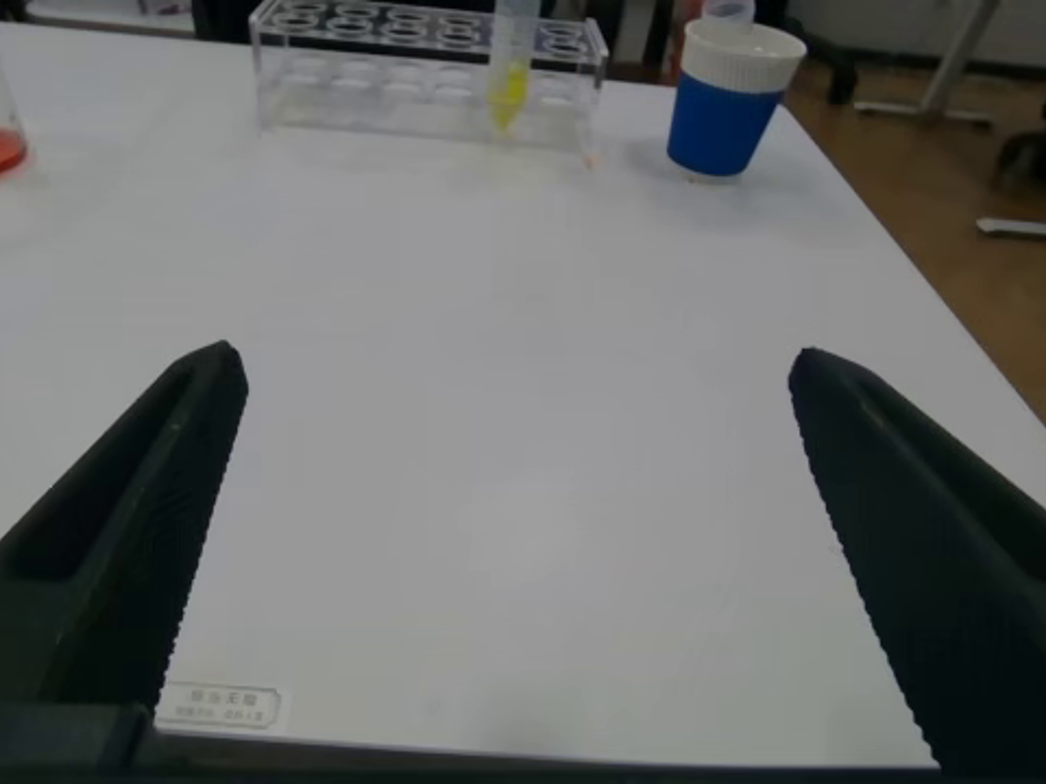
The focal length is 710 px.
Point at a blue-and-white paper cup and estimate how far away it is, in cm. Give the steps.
Pixel: (739, 62)
Endpoints: (678, 91), (775, 106)
Span in the image = √((775 - 678)² + (106 - 91)²) = 98 px
True span ≈ 6.3 cm
Distance from the camera = focal length · true span / span in the image = 710 · 6.3 / 98 = 45.6 cm
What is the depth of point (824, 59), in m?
2.773
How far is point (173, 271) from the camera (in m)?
0.370
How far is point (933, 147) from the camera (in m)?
2.530
